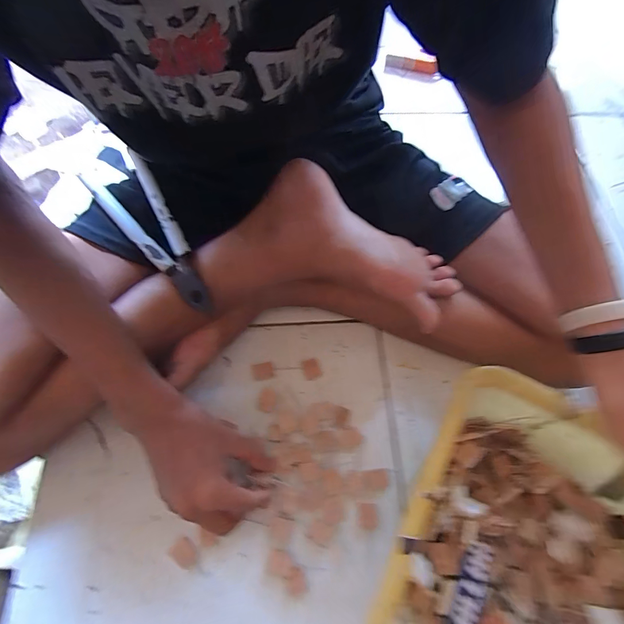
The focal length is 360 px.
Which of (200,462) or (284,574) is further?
(284,574)

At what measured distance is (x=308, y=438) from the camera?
40.7 cm

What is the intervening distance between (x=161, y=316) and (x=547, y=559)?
458mm

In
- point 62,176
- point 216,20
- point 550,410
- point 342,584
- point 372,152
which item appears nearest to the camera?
point 216,20

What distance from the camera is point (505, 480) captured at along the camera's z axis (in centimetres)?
35.7

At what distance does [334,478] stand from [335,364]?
13.0cm

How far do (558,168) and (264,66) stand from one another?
0.237m

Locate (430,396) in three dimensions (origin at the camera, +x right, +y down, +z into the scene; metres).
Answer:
(0.144, 0.103, 0.437)

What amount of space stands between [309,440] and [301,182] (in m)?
0.285

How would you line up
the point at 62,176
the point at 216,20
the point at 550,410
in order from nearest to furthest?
the point at 216,20, the point at 550,410, the point at 62,176

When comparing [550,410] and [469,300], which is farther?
[469,300]

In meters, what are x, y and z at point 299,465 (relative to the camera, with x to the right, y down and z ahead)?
(-0.014, 0.169, 0.393)

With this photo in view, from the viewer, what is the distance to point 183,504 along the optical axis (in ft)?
1.032

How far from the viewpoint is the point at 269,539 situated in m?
0.370

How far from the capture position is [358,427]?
1.373 ft

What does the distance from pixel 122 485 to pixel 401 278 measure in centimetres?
38.2

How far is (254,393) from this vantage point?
0.432 metres

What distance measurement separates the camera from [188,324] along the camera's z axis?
15.46 inches

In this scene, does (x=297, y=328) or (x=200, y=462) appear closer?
(x=200, y=462)

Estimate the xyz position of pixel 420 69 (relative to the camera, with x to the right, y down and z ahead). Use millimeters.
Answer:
(210, -468, 691)

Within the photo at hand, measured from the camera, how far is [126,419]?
1.114 ft

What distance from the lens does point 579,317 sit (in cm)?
26.7

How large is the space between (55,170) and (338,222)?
616 mm
